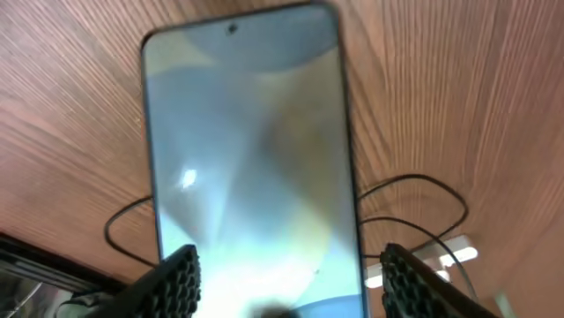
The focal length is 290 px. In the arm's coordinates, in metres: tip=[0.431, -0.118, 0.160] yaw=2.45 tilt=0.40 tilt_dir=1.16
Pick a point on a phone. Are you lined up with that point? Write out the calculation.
Phone: at (248, 109)
Where the gripper would land: (276, 227)
Offset right in the picture ≈ -0.006 m
Offset up in the picture ≈ 0.028 m
Picture right, in the arm's axes = (cos(yaw), sin(yaw)) = (cos(2.45), sin(2.45)) = (-0.770, 0.638)
Picture up, in the arm's axes = (-sin(yaw), cos(yaw)) = (-0.638, -0.770)
Move = offset right × picture right + offset up × picture up = -0.006 × (-0.770, 0.638) + 0.028 × (-0.638, -0.770) = (-0.013, -0.025) m
Goal = tip + move = (0.431, -0.118) + (-0.013, -0.025) = (0.418, -0.143) m
Length of the move = √((-0.013)² + (-0.025)²) = 0.028 m
Lined up (within 0.02 m)? 0.028 ≥ 0.02, so no
